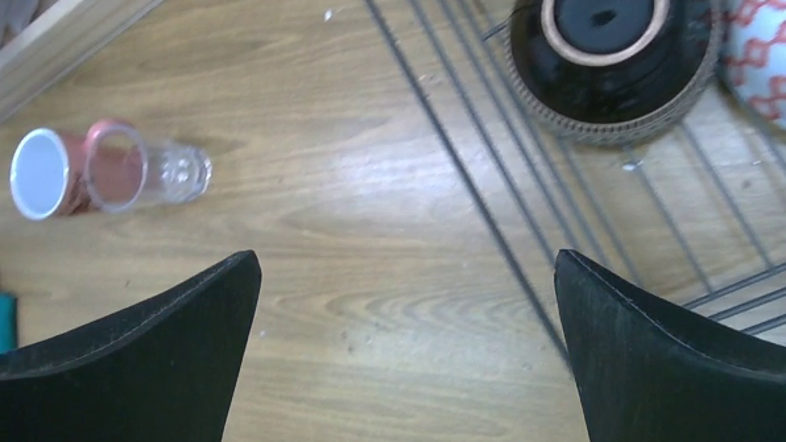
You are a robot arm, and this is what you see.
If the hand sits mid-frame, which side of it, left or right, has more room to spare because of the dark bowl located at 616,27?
Left.
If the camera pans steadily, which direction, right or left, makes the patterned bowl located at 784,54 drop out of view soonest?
Left.
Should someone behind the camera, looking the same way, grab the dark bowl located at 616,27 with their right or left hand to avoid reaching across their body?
Right.
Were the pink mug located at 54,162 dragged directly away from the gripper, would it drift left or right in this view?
Left.
